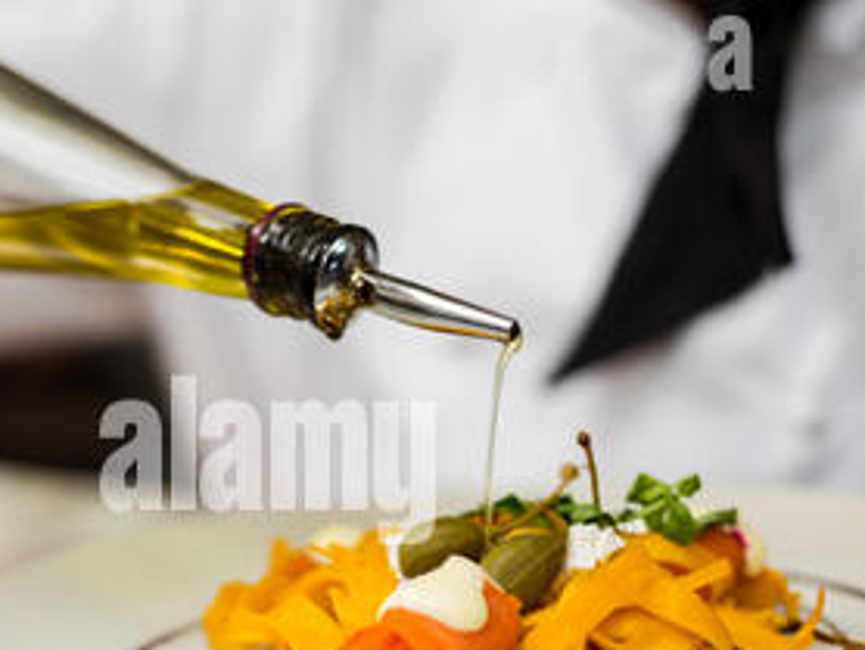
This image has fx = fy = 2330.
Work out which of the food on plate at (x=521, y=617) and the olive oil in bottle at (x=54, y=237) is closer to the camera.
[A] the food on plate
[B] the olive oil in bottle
[A]
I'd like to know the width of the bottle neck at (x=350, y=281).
2.6 cm.
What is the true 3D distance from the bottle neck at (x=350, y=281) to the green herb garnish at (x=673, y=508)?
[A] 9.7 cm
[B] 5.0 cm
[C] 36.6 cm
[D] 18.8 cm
[A]
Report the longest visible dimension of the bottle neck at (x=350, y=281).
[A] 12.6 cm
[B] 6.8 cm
[B]
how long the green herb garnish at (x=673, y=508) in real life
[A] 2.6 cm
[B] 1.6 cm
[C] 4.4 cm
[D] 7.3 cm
[A]
